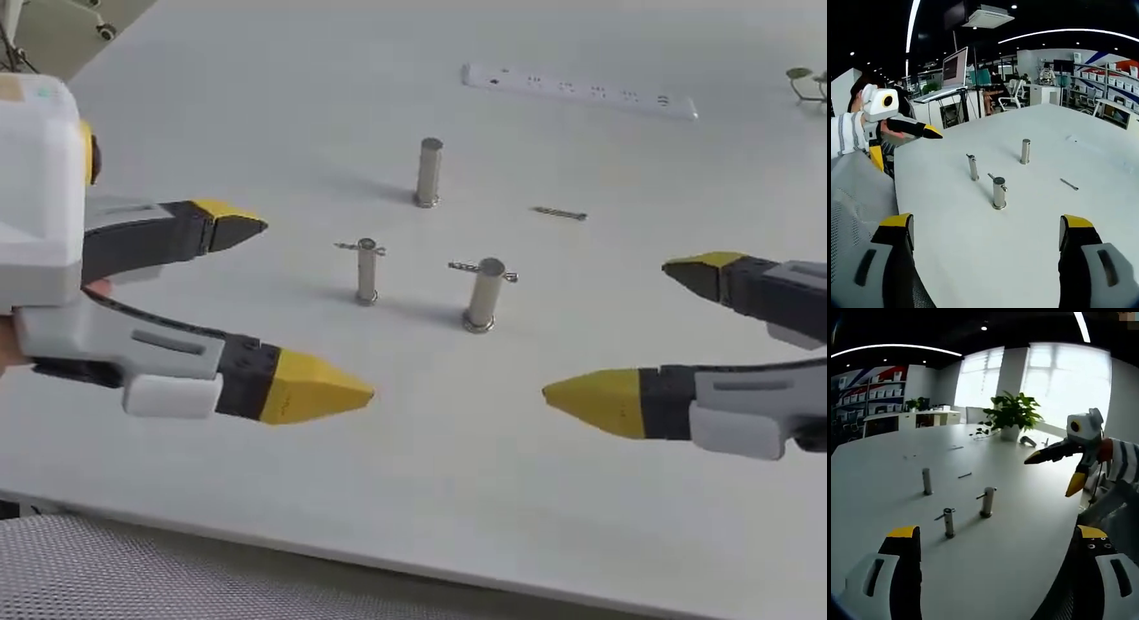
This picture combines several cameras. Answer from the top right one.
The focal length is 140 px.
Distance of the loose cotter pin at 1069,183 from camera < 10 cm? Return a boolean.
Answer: False
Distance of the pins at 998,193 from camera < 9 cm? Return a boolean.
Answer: False
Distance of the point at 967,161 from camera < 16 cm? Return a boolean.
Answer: False
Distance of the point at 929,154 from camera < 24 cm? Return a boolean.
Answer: False
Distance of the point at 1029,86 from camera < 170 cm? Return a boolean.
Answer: False
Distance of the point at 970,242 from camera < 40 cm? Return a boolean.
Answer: True
